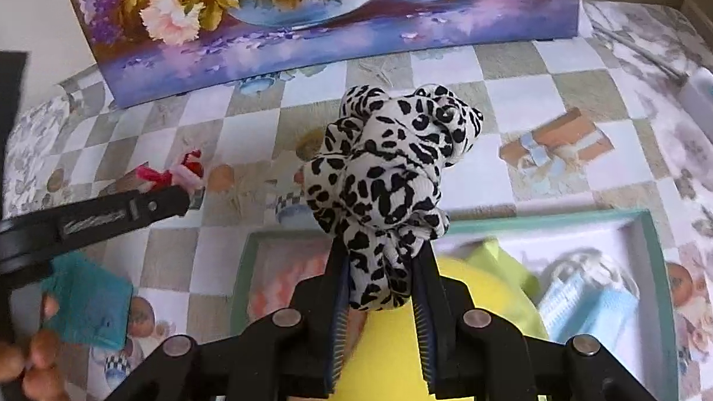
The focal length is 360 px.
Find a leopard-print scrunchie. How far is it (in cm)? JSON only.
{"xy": [391, 160], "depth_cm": 10.1}
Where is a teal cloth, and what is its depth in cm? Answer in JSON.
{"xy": [88, 302], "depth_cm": 20.3}
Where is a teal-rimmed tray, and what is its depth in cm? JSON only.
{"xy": [656, 269], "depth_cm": 18.4}
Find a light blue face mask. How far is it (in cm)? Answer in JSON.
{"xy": [588, 296], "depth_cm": 19.0}
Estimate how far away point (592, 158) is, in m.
0.263
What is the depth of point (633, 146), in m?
0.259
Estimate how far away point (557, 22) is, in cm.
33.0
